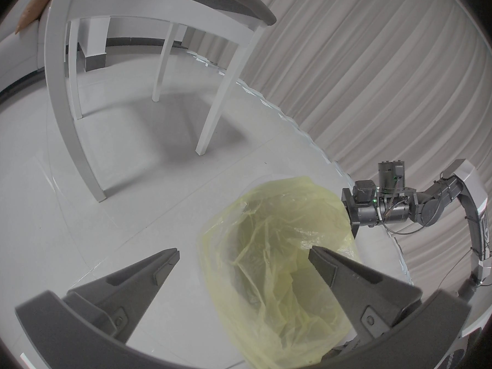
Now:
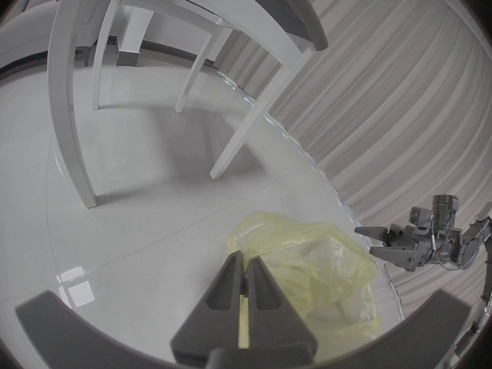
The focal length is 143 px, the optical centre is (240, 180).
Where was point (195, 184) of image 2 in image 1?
[185, 162]
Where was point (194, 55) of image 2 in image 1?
[161, 41]
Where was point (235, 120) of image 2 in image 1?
[212, 97]
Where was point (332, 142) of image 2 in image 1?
[312, 103]
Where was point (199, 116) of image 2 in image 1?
[177, 100]
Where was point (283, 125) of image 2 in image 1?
[261, 93]
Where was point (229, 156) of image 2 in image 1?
[209, 132]
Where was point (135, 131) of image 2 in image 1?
[122, 128]
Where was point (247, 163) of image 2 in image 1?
[229, 135]
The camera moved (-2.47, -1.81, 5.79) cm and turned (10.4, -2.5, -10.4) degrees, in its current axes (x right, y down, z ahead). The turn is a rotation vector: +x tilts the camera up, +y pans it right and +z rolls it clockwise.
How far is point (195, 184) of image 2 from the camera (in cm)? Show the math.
Match in image 1: (185, 162)
Lens distortion: small
With the camera's turn undone = (185, 162) rotated by (-10.4, 2.5, 10.4) degrees = (194, 179)
Parallax in y = 179 − 184 = -5 px, too small to triangulate
Estimated depth ≈ 39.5 cm
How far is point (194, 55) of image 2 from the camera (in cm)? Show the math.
Match in image 1: (161, 41)
Lens distortion: too large to triangulate
Estimated depth ≈ 141.6 cm
